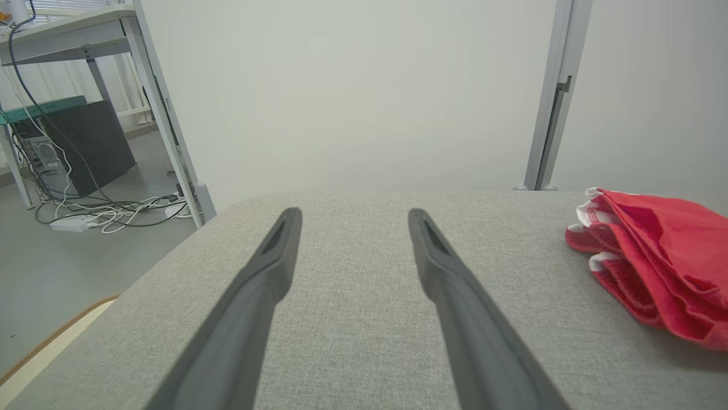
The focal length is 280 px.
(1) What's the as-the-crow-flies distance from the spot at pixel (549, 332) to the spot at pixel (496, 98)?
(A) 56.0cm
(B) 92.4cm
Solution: A
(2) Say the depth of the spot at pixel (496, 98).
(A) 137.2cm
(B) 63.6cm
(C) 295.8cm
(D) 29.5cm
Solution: B
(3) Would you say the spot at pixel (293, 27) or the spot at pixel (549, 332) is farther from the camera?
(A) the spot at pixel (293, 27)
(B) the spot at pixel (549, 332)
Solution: A
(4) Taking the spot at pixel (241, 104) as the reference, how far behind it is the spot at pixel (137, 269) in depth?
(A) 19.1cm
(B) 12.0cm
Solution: A
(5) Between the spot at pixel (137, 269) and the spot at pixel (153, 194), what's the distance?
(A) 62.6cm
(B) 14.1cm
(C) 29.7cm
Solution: A
